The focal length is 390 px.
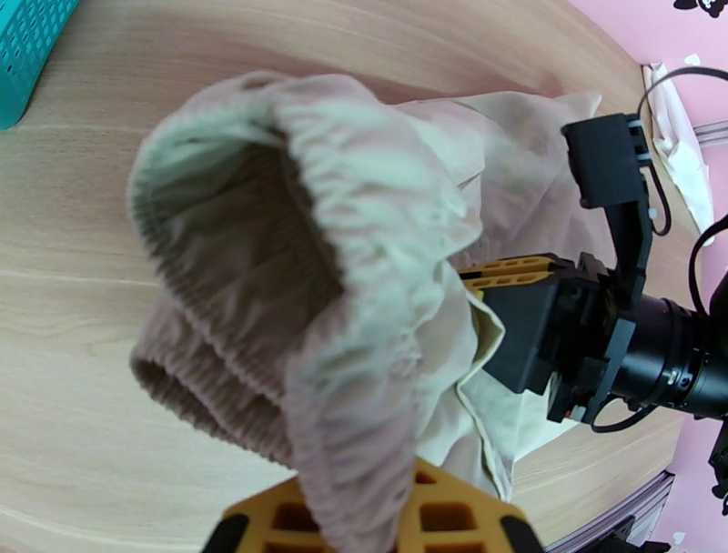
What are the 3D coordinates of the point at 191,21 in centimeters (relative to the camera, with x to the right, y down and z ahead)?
(-12.1, -17.9, 18.8)

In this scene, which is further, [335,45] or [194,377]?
[335,45]

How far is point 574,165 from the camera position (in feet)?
0.477

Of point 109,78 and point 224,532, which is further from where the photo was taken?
point 109,78

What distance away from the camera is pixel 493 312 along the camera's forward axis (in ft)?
0.559

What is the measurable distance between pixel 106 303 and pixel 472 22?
1.190ft

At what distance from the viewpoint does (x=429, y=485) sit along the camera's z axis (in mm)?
71

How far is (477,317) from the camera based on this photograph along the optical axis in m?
0.171

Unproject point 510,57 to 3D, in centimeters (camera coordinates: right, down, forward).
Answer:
(13.2, -21.2, 29.2)

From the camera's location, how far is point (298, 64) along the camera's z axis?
0.219 meters

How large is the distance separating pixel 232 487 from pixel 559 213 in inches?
12.45

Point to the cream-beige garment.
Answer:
[364, 226]

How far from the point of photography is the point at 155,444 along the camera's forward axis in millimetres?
187

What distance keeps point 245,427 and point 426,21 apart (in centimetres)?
31.8

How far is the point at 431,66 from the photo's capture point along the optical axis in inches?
10.15

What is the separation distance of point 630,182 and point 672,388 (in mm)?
107

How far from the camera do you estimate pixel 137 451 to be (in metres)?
0.183

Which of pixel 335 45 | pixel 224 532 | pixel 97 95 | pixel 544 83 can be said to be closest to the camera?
pixel 224 532
